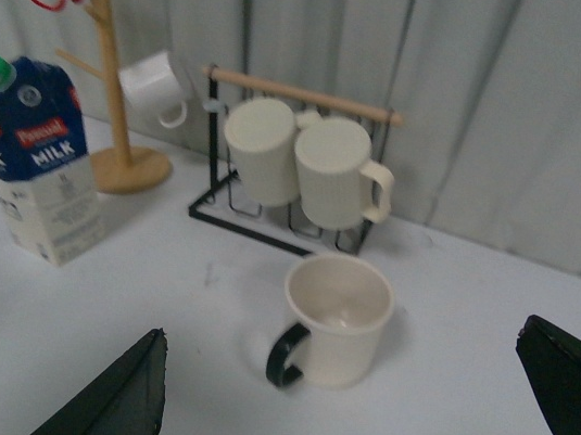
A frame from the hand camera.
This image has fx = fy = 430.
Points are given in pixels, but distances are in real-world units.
[request] How far off is the spot at pixel 222,170 from the spot at pixel 316,391? A rough figure will do.
[reply] 327 mm.
[request] Give the depth of the spot at pixel 316,391 relative to the camera. A rough figure will do.
[reply] 376 mm.
[request] Which one's further back, the spot at pixel 564,99 or the spot at pixel 222,170?
[reply] The spot at pixel 222,170.
[request] Camera distance of the spot at pixel 149,273? A rough figure will do.
[reply] 476 mm.
[request] Report the depth difference of the spot at pixel 316,103 with respect to the spot at pixel 276,396. A rough figure will do.
[reply] 106 mm.
[request] What's the distance from my viewpoint to the spot at pixel 515,146? A rough figure will do.
[reply] 473 mm.
